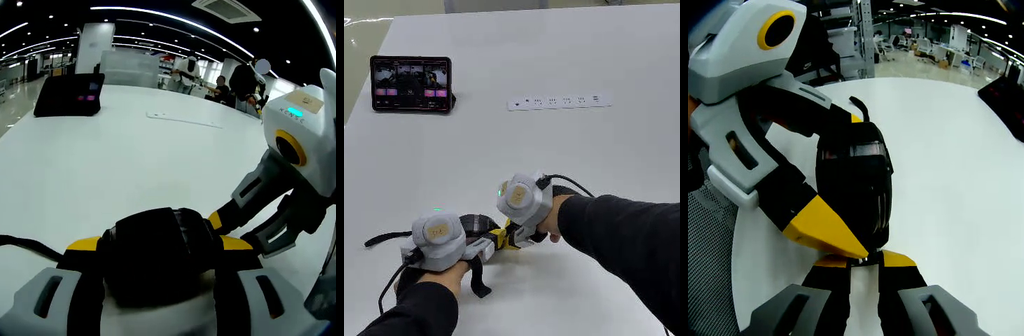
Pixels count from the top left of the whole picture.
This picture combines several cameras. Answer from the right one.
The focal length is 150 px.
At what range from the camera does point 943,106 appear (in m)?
0.258

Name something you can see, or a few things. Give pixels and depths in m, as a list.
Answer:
- tape measure [853,186]: 0.081 m

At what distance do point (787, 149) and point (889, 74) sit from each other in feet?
8.388

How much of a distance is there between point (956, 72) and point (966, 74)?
40.3cm

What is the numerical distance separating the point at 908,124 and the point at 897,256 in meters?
0.204

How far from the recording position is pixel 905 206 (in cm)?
14.1

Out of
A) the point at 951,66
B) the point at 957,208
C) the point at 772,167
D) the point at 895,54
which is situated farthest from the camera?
the point at 895,54

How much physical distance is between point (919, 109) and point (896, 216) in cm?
21.6

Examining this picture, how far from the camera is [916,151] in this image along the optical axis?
18.7 cm

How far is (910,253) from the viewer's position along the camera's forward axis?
112 mm

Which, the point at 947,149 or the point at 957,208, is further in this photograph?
the point at 947,149

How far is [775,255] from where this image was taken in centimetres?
12.3

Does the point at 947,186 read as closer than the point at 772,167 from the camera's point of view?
No

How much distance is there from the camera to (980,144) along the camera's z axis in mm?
177

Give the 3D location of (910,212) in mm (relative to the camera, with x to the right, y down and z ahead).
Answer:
(54, 44, 137)

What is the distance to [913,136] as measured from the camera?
20.7cm

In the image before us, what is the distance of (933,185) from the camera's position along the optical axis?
15.0 centimetres

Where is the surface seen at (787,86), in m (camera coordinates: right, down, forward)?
(-0.066, -0.077, 0.114)
